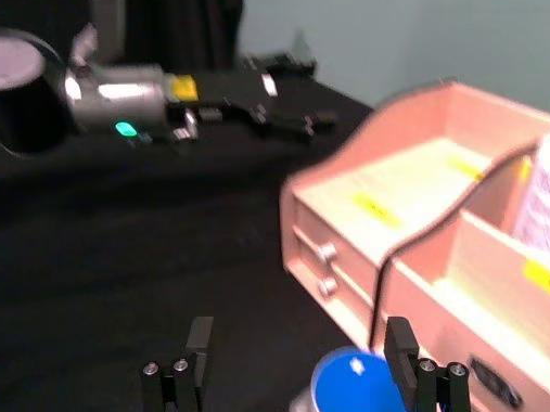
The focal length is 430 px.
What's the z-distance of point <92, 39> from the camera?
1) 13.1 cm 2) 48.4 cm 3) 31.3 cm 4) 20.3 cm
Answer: 3) 31.3 cm
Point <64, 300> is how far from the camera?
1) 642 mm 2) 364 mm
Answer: 2) 364 mm
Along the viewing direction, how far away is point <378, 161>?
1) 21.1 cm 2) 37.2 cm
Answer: 2) 37.2 cm
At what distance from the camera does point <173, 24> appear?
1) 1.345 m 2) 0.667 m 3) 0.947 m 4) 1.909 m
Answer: 3) 0.947 m
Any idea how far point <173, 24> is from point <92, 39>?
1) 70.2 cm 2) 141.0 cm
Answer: 1) 70.2 cm
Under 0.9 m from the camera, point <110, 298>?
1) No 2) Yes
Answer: 2) Yes
